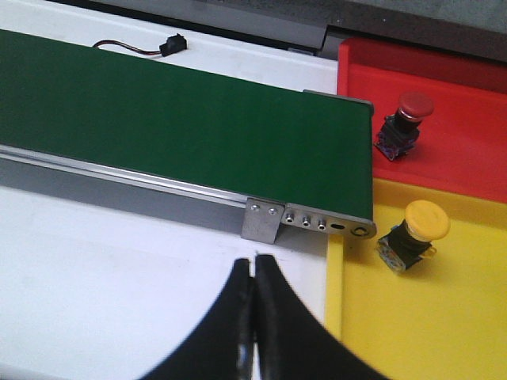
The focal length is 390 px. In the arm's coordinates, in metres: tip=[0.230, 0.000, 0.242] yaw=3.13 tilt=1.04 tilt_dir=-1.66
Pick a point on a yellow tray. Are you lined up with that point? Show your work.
Yellow tray: pixel (444, 317)
Going straight down, the gripper lands: below the image
Error right in the image ≈ 0.196 m
Error up in the image ≈ 0.077 m
Image right, in the arm's axes = (cos(yaw), sin(yaw)) = (cos(3.13), sin(3.13)) = (-1.000, 0.012)
Image up, in the arm's axes = (-sin(yaw), cos(yaw)) = (-0.012, -1.000)
Move = error right * image right + error up * image up = 0.196 * (-1.000, 0.012) + 0.077 * (-0.012, -1.000) = (-0.197, -0.075) m
Target = tip + move = (0.230, 0.000) + (-0.197, -0.075) = (0.033, -0.075) m
Distance to move = sqrt((-0.197)^2 + (-0.075)^2) = 0.211 m
Lined up (within 0.02 m)? 0.211 >= 0.02, so no
